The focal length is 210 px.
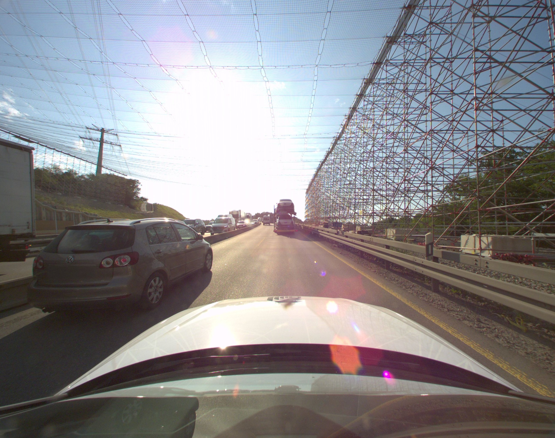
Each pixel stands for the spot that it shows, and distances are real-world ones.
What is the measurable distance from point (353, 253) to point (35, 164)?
12.4 meters

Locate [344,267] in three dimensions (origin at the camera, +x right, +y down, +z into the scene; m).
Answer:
(1.96, 1.53, 6.44)

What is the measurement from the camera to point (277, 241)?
1472 centimetres

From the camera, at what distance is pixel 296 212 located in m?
22.3

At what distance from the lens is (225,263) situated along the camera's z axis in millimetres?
7262

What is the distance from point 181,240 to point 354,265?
16.9 feet

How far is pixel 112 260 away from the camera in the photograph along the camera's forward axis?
2.81 m

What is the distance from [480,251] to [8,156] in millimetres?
17595

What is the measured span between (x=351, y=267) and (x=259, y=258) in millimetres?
3482

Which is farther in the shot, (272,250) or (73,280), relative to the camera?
(272,250)

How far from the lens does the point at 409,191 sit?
18352 millimetres

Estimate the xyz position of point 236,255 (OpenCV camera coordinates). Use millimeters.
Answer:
(-1925, 1603, 8922)

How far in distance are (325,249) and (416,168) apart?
14035 mm

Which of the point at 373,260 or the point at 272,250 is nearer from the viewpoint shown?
the point at 373,260

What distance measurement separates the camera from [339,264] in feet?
22.8

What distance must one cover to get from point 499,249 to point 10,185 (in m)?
17.0

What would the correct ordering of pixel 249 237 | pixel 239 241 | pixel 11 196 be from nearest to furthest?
pixel 11 196, pixel 239 241, pixel 249 237

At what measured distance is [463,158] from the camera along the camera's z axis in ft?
51.8

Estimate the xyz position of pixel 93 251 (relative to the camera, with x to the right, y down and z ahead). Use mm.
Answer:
(-2356, 422, 2605)

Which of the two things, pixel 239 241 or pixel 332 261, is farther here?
pixel 239 241

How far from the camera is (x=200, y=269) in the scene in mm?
5579

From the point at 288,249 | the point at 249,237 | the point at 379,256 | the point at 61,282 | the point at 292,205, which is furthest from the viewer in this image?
the point at 292,205

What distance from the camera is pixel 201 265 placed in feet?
18.6
